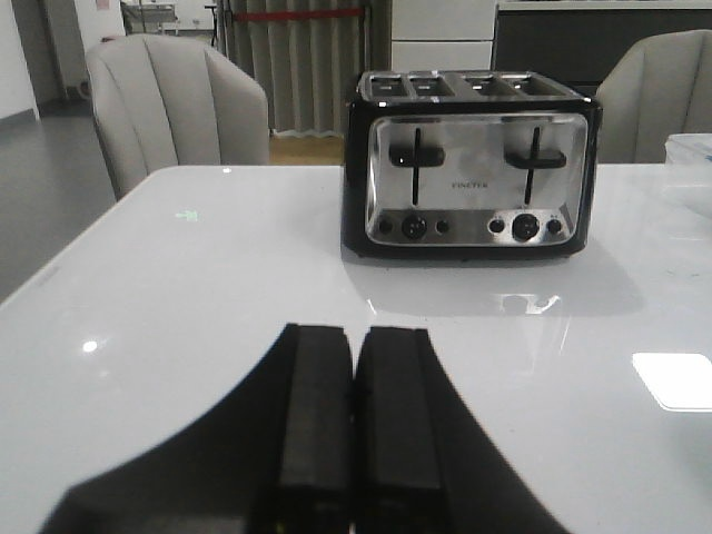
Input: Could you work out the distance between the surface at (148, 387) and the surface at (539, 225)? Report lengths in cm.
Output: Roughly 39.5cm.
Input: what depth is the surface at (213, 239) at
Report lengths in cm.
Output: Somewhere near 64.8cm.
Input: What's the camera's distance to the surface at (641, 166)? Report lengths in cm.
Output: Its depth is about 88.5cm.
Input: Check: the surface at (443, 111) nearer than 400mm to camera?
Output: no
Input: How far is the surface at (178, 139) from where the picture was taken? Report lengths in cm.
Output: About 156.9cm from the camera.
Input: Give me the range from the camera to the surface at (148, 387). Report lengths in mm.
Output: Estimated at 409mm.
